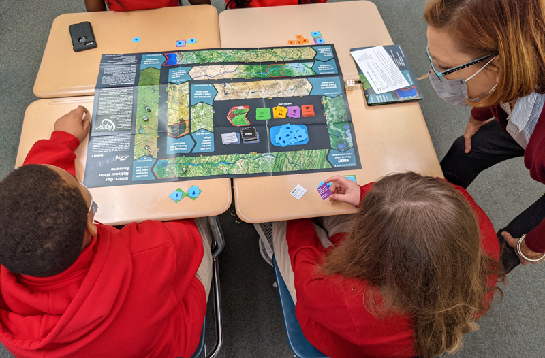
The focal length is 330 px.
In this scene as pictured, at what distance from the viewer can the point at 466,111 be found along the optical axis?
2273 mm

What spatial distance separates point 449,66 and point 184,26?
115 cm

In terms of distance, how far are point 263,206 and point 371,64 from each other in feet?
2.75

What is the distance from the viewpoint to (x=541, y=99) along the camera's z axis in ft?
3.15

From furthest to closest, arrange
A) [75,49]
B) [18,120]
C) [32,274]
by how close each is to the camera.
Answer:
[18,120] > [75,49] > [32,274]

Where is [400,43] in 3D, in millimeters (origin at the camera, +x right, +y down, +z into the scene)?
(999, -1057, 2551)

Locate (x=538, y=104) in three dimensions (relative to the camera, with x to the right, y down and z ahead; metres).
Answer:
(0.79, -0.22, 0.97)

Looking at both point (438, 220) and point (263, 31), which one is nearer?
point (438, 220)

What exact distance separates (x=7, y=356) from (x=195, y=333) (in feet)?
3.87

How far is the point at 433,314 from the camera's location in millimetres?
800

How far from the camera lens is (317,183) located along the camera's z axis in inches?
47.8

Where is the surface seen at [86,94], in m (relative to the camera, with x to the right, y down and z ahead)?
(-0.77, -0.35, 1.35)

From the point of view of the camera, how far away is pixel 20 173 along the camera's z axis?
76cm

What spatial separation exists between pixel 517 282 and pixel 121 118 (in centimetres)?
213

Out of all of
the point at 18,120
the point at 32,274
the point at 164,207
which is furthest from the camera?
the point at 18,120

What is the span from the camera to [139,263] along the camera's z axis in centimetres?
91

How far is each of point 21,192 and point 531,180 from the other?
100 inches

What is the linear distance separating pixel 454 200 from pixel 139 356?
918mm

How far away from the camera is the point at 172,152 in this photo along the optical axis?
4.04ft

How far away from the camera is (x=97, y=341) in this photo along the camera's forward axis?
0.81 meters

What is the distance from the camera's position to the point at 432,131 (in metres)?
2.22

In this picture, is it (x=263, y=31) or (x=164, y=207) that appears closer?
(x=164, y=207)
